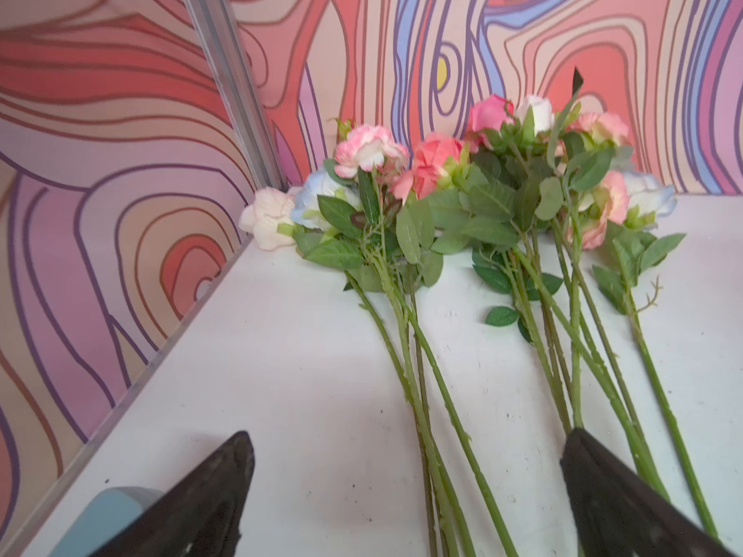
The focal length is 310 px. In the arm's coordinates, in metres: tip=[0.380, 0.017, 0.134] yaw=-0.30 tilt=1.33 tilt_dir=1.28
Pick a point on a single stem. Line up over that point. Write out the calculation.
Single stem: pixel (651, 375)
Spot straight below the gripper: (412, 546)
Offset right in the picture ≈ 0.182 m
Offset up in the picture ≈ 0.093 m
Picture right, in the arm's axes = (cos(yaw), sin(yaw)) = (cos(-0.30), sin(-0.30)) = (0.955, -0.296)
Picture up, in the arm's axes = (-sin(yaw), cos(yaw)) = (0.296, 0.955)
Move = offset right · picture right + offset up · picture up = 0.182 · (0.955, -0.296) + 0.093 · (0.296, 0.955) = (0.201, 0.035) m
Target = tip + move = (0.380, 0.017) + (0.201, 0.035) = (0.581, 0.052) m
Length of the move = √(0.201² + 0.035²) = 0.204 m
Already lined up (within 0.02 m)? 0.204 ≥ 0.02, so no
